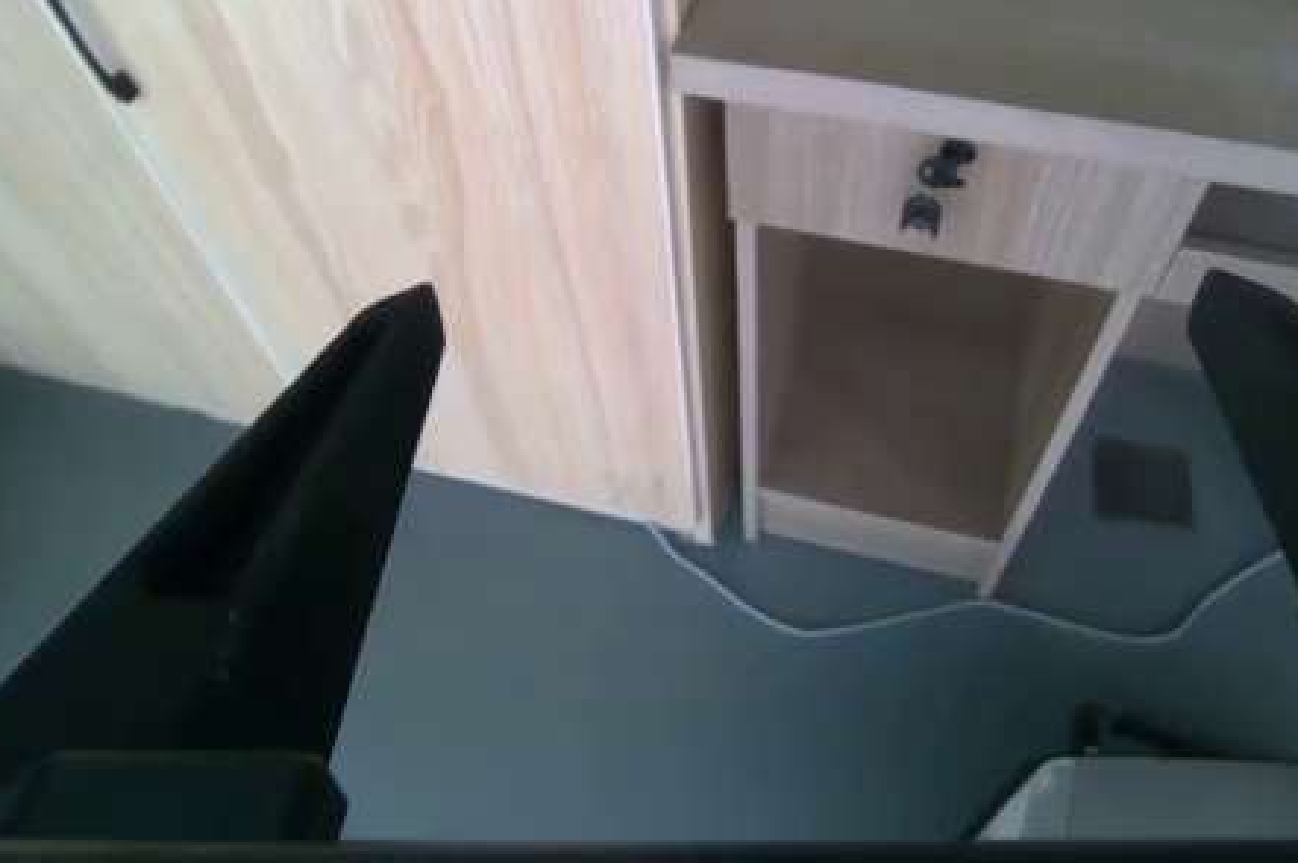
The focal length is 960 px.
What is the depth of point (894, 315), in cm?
118.9
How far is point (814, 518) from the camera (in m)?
1.076
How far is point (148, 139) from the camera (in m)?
0.746
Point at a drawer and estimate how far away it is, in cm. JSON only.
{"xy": [1052, 215], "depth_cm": 61.5}
